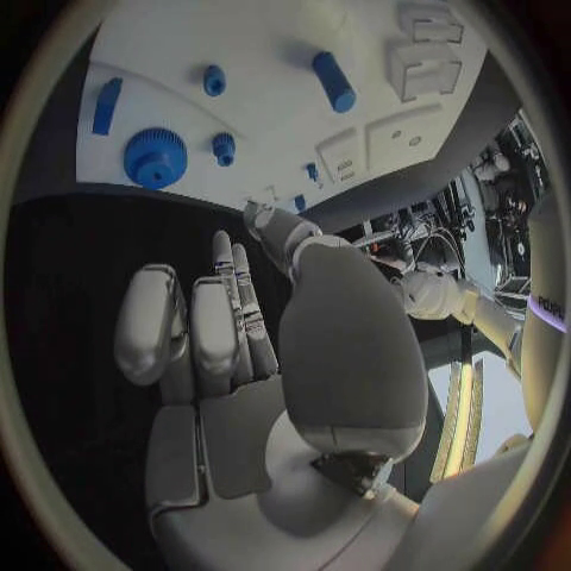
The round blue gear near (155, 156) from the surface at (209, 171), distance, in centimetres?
roughly 7.4 centimetres
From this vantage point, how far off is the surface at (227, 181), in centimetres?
Approximately 18.9 centimetres.
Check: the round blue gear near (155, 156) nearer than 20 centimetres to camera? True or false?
True.
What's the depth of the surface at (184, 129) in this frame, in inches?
Close to 3.8 inches.
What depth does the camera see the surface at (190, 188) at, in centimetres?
Depth: 17.2 centimetres.
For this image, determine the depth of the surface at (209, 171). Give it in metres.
About 0.160 metres.
